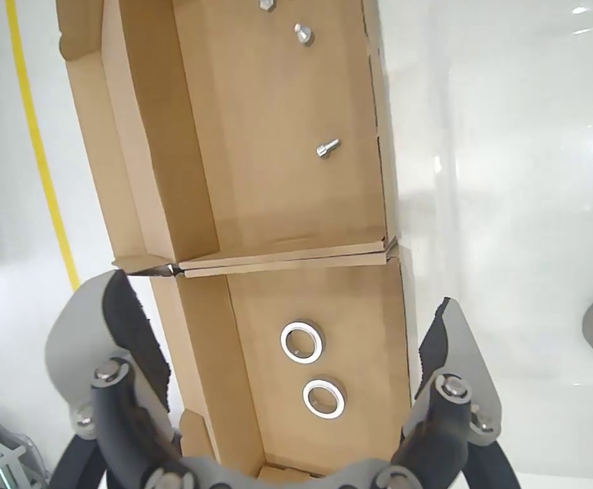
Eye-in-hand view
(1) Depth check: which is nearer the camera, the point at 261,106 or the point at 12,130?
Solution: The point at 261,106 is in front.
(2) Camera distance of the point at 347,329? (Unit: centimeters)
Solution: Roughly 32 cm from the viewpoint.
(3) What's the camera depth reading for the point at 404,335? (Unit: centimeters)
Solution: Roughly 28 cm.
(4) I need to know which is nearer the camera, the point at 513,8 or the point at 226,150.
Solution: Closer: the point at 513,8
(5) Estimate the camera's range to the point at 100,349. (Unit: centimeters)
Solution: 8 cm, roughly.
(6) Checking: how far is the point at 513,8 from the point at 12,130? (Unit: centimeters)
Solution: Straight line: 239 cm.
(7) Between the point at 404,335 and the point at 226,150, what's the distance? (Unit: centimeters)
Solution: Somewhere around 27 cm.
